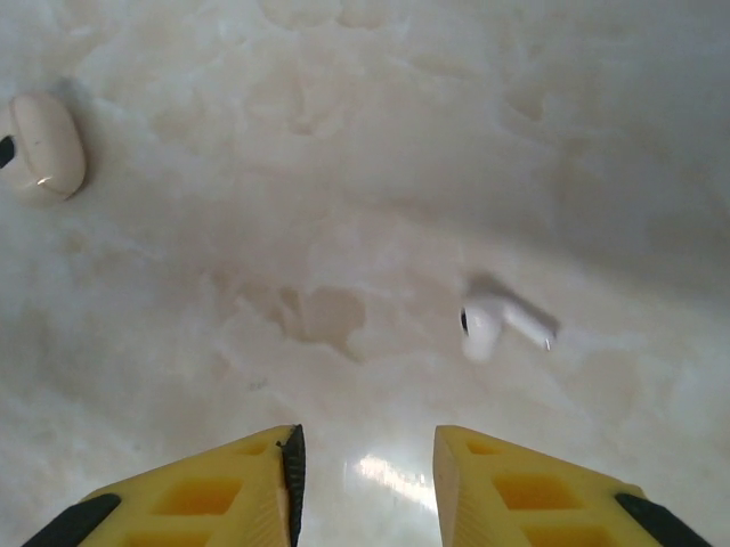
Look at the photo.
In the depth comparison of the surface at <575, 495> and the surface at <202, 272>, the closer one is the surface at <575, 495>.
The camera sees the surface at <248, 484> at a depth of 6.7 cm.
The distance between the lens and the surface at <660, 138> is 13.9 cm.
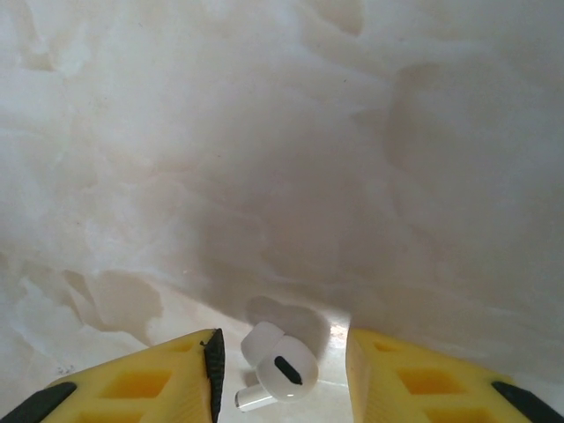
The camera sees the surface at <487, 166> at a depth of 7.2 cm.
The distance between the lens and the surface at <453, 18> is 6.7 cm.
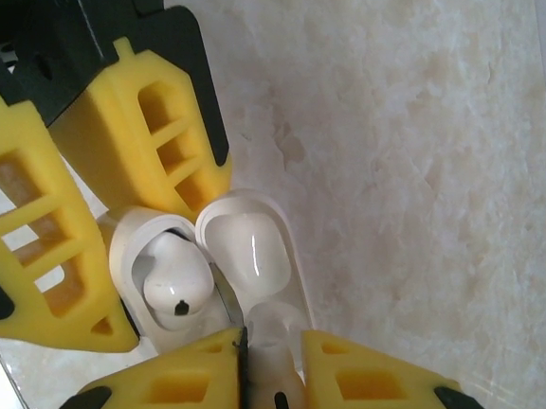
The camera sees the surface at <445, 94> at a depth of 44.4 cm.
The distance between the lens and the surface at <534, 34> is 50.8 cm.
